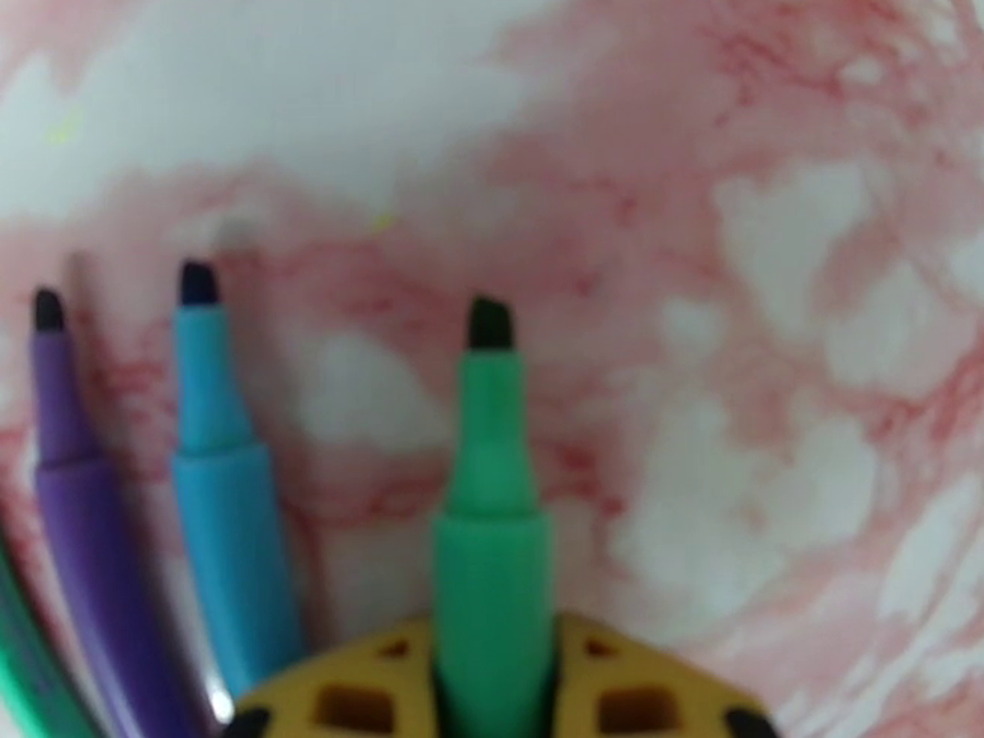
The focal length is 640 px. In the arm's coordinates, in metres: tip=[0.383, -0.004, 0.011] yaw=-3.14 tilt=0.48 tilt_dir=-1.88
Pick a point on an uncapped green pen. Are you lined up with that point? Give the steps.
Uncapped green pen: at (491, 509)
Going straight down, the gripper lands at: (521, 652)
Error right in the picture ≈ -0.007 m
Error up in the picture ≈ 0.030 m
Picture right, in the arm's axes = (cos(yaw), sin(yaw)) = (cos(-3.14), sin(-3.14)) = (-1.000, -0.002)
Picture up, in the arm's axes = (-sin(yaw), cos(yaw)) = (0.002, -1.000)
Move = error right · picture right + error up · picture up = -0.007 · (-1.000, -0.002) + 0.030 · (0.002, -1.000) = (0.007, -0.030) m
Goal = tip + move = (0.383, -0.004) + (0.007, -0.030) = (0.390, -0.034) m
Distance to move = √(0.007² + (-0.030)²) = 0.031 m
Lined up (within 0.02 m)? 0.031 ≥ 0.02, so no
